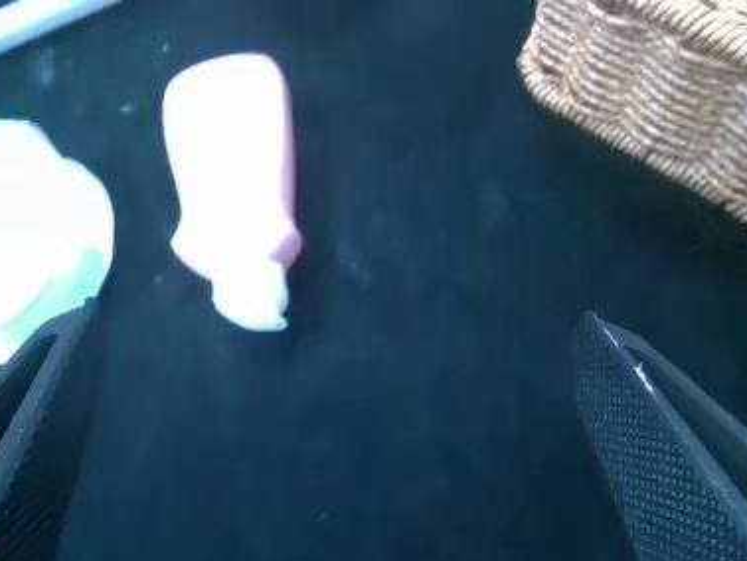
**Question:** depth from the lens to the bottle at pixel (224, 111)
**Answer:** approximately 262mm

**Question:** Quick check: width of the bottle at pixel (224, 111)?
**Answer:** approximately 47mm

